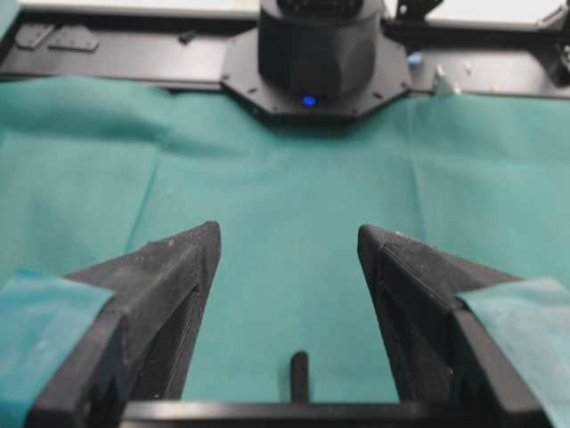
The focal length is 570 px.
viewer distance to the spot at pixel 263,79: 23.6in
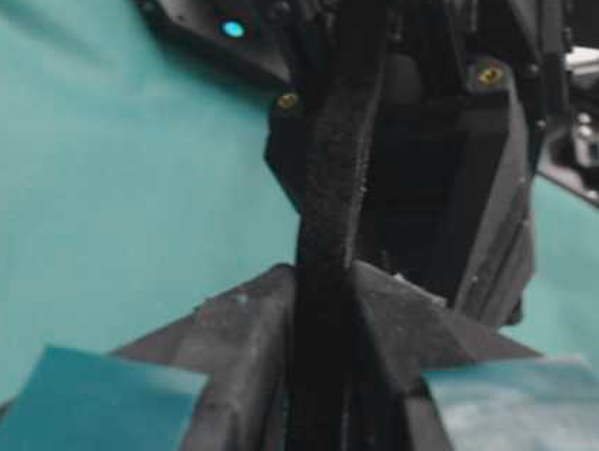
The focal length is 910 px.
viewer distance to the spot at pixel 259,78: 23.6in
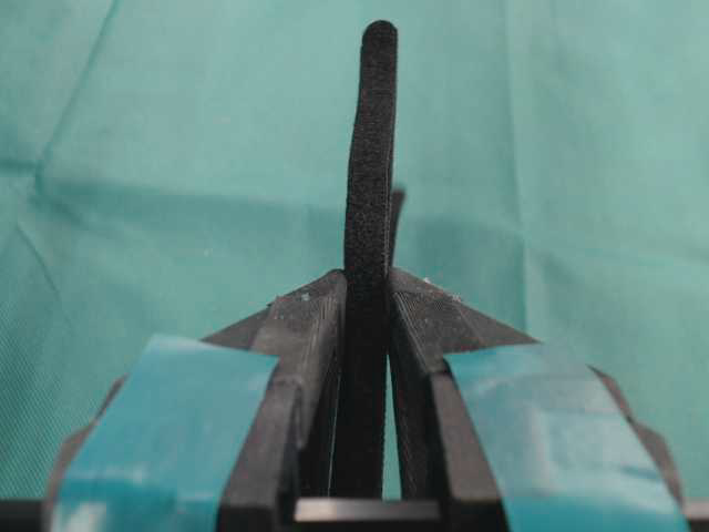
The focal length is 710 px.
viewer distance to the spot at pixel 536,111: 15.7in
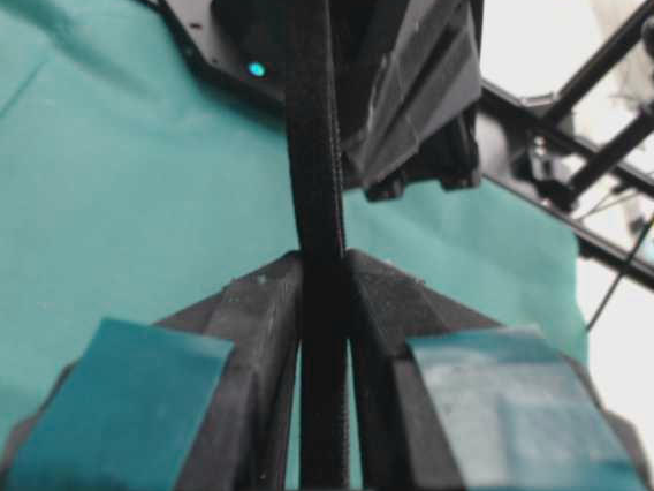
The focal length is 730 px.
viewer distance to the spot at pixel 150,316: 16.2in
